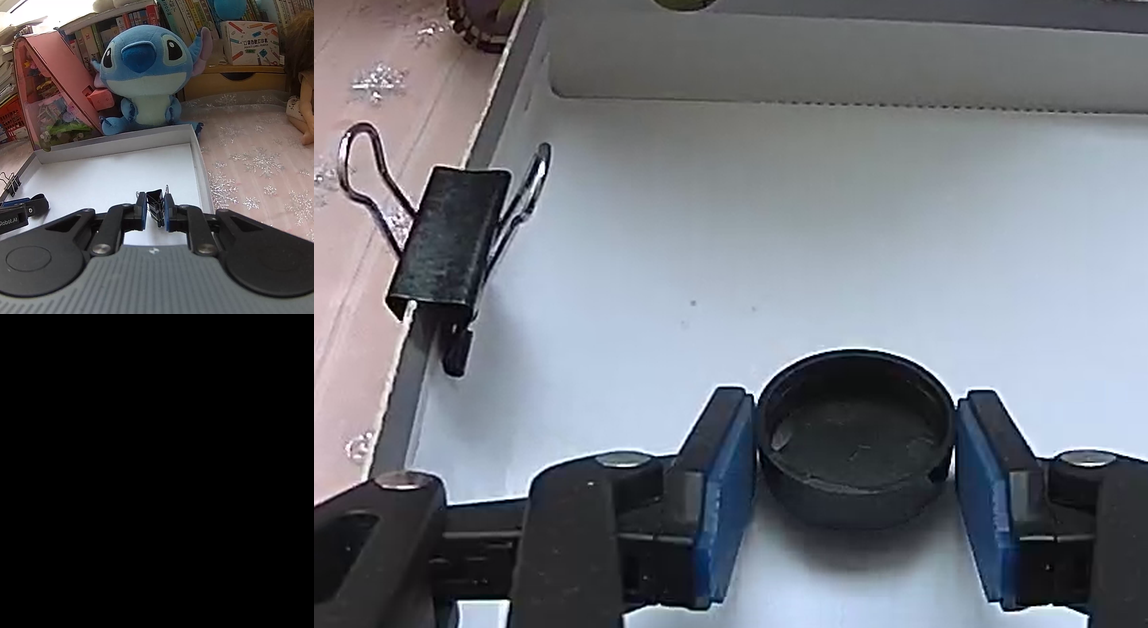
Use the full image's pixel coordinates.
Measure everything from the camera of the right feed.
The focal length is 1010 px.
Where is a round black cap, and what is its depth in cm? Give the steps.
Position in the image: (854, 453)
Edge pixels: (857, 350), (857, 531)
Size in pixels = 531 − 350 = 181 px
Physical size ≈ 3.1 cm
Depth = focal length × physical size ÷ size in pixels = 1010 × 3.1 ÷ 181 = 17.3 cm
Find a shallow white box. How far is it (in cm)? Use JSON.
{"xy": [1138, 267], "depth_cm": 22.1}
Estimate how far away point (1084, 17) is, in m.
0.25
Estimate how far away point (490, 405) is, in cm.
17.0
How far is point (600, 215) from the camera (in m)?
0.21
